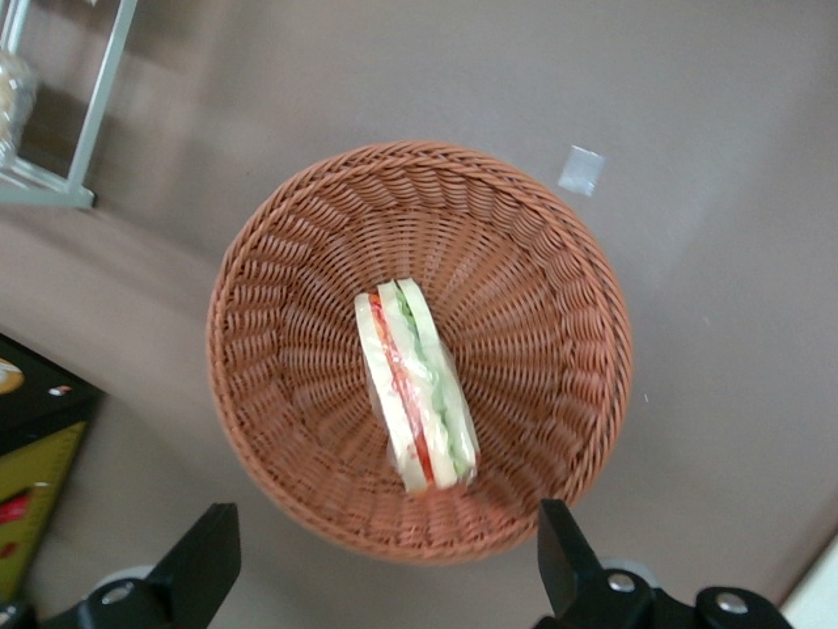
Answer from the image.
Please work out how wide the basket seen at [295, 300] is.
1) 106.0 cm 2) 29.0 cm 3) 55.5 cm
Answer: 2
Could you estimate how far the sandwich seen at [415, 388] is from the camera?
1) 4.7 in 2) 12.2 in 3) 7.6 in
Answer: 2
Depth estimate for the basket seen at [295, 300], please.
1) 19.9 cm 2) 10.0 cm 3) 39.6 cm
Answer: 3
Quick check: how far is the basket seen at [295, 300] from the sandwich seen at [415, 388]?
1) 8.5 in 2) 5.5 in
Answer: 2
